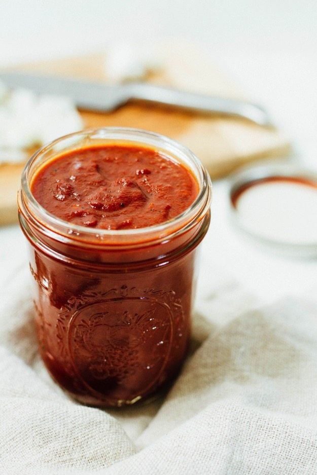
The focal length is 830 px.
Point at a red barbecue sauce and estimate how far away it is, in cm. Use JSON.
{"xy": [111, 284], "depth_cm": 31.0}
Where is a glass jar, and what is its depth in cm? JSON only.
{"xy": [113, 284], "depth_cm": 31.0}
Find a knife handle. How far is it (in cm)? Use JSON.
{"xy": [197, 102], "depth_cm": 54.9}
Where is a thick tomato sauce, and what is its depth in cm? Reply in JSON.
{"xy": [114, 187], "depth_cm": 32.5}
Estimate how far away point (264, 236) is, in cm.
44.2
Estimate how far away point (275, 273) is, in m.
0.439
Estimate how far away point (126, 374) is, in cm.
34.2
